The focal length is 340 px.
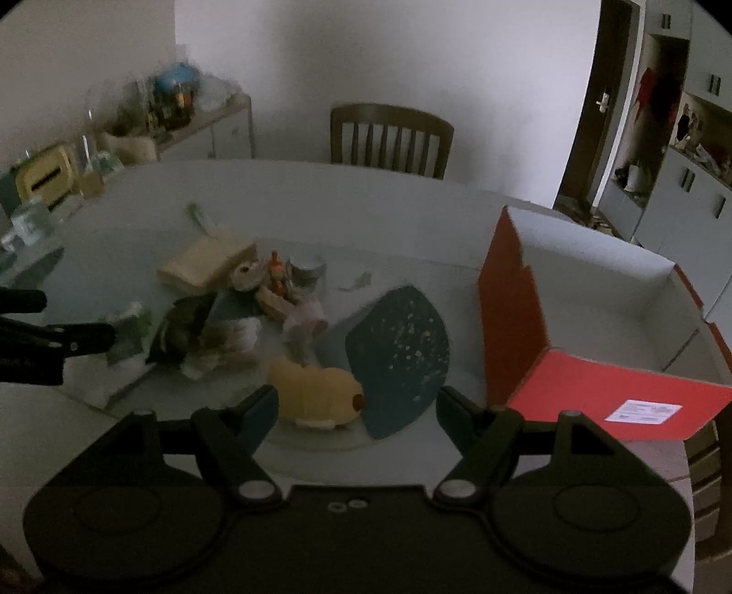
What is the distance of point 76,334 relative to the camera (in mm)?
145

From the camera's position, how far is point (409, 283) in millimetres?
397

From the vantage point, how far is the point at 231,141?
1.068 meters

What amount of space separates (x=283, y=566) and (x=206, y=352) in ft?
0.889

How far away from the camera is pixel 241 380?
285 millimetres

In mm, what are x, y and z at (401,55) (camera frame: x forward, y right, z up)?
(945, 153, 912)

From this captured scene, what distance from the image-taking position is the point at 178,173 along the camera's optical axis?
2.049 ft

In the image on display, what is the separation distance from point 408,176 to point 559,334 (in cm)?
43.3

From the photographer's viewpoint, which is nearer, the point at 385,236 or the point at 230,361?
the point at 230,361

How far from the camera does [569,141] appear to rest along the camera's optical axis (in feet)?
3.379

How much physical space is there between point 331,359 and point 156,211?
1.448 feet

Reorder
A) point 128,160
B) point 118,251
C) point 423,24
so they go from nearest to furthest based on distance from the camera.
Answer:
point 118,251
point 128,160
point 423,24

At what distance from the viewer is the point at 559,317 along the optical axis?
0.371m

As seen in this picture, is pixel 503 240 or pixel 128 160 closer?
pixel 503 240

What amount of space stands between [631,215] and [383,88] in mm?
2217

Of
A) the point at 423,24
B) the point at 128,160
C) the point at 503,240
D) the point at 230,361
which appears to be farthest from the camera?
the point at 423,24

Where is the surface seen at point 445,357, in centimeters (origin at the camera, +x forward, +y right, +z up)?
(32.0, 8.5, -4.3)

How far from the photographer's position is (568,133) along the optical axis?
39.70 inches

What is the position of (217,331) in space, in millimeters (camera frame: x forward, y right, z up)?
(295, -129, -17)

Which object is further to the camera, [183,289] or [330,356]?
[183,289]

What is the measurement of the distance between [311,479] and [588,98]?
3.249 metres

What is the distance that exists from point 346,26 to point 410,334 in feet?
3.852

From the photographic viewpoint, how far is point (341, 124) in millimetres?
1117
